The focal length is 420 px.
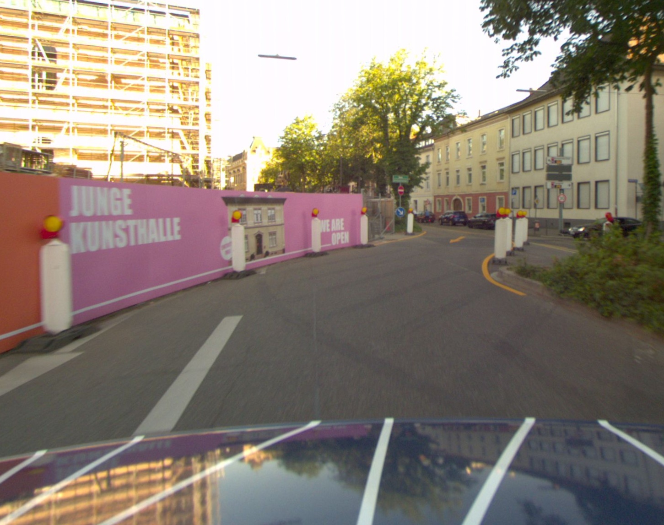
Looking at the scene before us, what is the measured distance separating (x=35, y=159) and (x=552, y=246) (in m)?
21.6

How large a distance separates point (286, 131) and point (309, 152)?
3769 mm

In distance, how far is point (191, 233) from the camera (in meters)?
8.74

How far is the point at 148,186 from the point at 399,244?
27.8 meters

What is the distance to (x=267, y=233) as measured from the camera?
11599mm

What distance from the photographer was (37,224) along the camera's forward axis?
5561mm

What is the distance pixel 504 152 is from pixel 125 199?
39.5 meters

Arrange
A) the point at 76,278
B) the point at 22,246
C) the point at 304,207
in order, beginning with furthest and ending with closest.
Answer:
the point at 304,207 > the point at 76,278 > the point at 22,246

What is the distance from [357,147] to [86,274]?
113ft

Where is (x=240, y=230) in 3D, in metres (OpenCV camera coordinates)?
(-2.09, -0.82, 10.47)

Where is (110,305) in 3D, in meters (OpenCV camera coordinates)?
(-3.18, 0.58, 6.85)

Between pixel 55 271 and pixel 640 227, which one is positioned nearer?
pixel 55 271

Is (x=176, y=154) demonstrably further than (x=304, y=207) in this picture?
Yes

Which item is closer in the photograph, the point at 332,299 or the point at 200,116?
the point at 332,299

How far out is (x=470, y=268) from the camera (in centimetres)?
1078

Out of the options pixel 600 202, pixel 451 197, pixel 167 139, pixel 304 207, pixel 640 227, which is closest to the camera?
pixel 640 227

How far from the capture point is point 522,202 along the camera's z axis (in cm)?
3666

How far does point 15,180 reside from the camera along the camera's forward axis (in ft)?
52.0

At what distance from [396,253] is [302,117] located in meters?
37.3

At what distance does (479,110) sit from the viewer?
172 ft

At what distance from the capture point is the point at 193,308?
772 centimetres

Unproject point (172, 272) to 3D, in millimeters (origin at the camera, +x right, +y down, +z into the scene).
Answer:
(-2827, 134, 8265)

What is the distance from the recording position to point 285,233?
12.3 m
